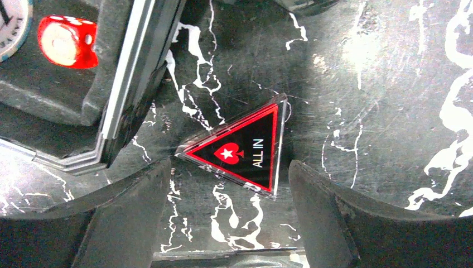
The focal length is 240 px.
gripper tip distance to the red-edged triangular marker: 0.012 meters
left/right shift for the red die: 0.063 meters to the left
